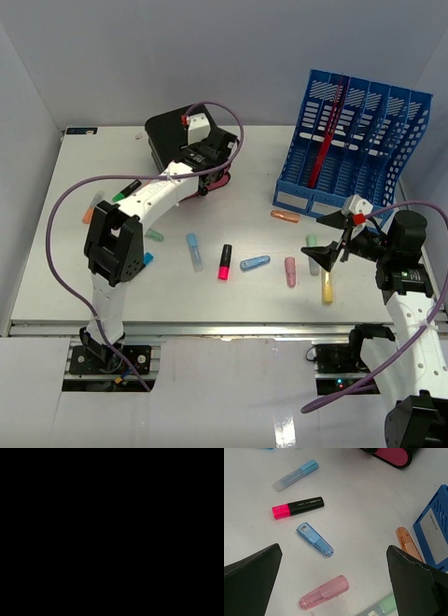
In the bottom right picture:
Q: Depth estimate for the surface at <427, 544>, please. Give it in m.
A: 0.352 meters
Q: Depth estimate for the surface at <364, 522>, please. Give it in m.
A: 0.400 meters
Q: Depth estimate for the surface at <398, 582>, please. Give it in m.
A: 0.123 meters
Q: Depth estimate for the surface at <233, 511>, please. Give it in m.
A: 0.403 meters
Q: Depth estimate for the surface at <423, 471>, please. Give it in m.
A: 0.478 meters
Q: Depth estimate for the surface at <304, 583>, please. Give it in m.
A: 0.338 meters
